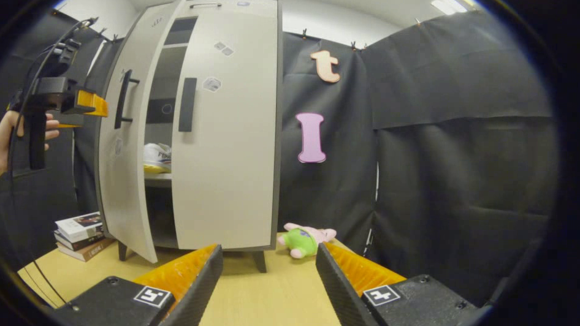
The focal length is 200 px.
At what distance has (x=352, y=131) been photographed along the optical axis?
3.782 feet

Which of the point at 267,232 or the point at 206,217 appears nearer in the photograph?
the point at 206,217

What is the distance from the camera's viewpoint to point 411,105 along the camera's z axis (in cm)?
90.2

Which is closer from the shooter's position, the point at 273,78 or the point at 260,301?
the point at 260,301

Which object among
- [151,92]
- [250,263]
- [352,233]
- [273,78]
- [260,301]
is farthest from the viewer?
[352,233]

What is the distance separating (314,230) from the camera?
742mm

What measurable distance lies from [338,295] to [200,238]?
1.392ft

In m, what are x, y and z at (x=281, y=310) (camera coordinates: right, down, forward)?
(-0.006, 0.397, 0.340)

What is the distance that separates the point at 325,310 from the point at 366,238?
1.003 metres

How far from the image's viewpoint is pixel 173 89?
0.663 metres

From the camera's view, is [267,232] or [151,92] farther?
[151,92]

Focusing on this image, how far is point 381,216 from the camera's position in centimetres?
114.8

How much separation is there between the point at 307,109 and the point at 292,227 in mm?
721

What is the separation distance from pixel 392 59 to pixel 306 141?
84.7cm

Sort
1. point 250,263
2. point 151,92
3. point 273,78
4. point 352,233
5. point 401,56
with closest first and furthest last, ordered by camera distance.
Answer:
point 273,78 < point 250,263 < point 151,92 < point 401,56 < point 352,233

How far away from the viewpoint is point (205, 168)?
41.8cm

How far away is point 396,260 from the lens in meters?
0.950

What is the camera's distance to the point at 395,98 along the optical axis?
3.271 ft

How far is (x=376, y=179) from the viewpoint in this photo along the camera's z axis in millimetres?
1192

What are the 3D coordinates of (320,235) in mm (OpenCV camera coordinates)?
(130, 325, 729)

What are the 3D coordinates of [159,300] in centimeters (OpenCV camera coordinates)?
(-5.4, 6.7, 4.9)

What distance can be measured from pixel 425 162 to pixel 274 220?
0.859 metres

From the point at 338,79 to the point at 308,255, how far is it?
1.131 meters
